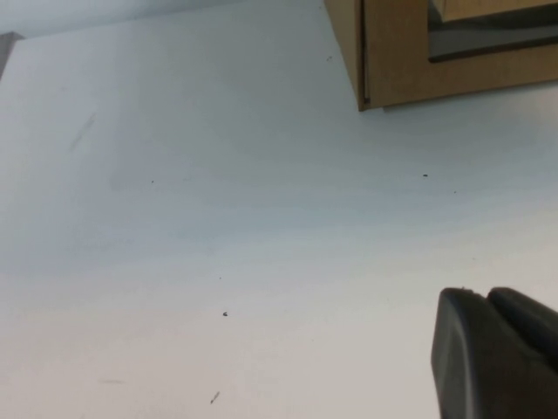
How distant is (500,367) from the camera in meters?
0.083

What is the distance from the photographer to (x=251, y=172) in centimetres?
39.7

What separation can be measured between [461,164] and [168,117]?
25.7 centimetres

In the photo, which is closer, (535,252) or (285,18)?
(535,252)

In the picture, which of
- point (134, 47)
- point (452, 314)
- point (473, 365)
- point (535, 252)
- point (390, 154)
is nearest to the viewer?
point (473, 365)

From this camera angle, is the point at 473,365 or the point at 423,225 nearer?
the point at 473,365

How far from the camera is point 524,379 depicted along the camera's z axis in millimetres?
79

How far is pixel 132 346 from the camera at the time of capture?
28.9 cm

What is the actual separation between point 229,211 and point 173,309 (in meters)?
0.087

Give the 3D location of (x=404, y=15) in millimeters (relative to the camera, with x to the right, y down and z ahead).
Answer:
(93, -143, 379)

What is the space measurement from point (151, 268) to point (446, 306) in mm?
251

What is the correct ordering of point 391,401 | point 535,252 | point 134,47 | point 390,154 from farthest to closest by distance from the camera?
point 134,47 > point 390,154 > point 535,252 > point 391,401

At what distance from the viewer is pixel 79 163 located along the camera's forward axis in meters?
0.442

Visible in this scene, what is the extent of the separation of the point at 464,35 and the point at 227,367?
0.972 feet

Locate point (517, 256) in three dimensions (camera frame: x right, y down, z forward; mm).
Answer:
(136, 22, 298)

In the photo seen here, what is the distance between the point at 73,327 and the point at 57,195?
0.142 metres

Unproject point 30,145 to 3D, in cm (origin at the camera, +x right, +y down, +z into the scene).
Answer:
(-21.7, -6.4, 47.8)

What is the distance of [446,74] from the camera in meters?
0.411

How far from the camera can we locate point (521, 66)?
1.350ft

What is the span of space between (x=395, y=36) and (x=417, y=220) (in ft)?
0.479

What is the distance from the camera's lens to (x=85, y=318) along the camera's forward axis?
12.21 inches

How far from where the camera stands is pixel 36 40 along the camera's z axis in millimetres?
683

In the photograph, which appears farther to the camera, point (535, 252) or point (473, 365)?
point (535, 252)
